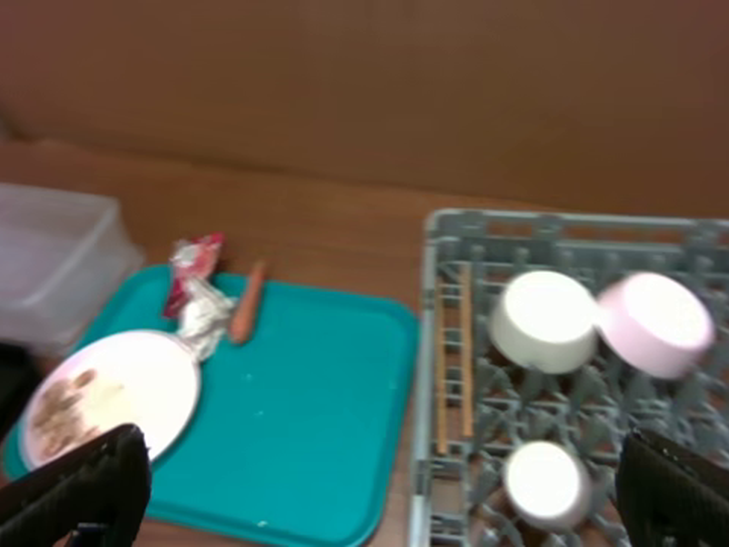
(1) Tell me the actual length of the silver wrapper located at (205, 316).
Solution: 9.2 cm
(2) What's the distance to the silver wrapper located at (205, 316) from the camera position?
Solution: 60.0 cm
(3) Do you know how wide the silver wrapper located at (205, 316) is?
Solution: 5.8 cm
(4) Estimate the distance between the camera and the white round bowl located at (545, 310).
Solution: 51.7 cm
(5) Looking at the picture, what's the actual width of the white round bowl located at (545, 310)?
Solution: 10.7 cm
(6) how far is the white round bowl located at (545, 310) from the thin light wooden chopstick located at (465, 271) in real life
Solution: 15.3 cm
